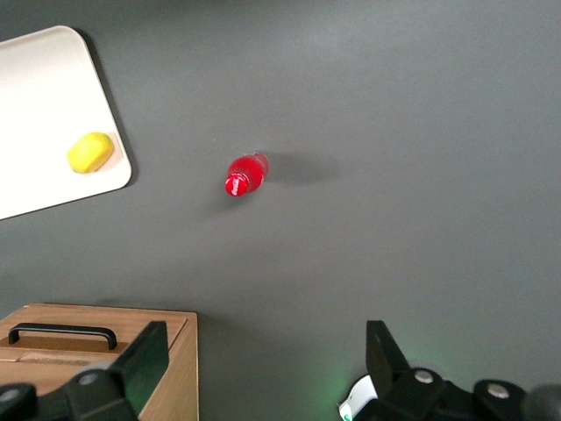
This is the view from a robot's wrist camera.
* **lens-to-pixel (323, 116) distance:** 56.4 cm
* **closest between pixel (61, 261) and pixel (208, 61):** pixel (208, 61)
* **camera-to-pixel (429, 238) distance:** 61.8 cm
* **pixel (316, 290) depth:** 64.5 cm
* **distance between pixel (208, 61) and pixel (316, 290):** 44.7 cm
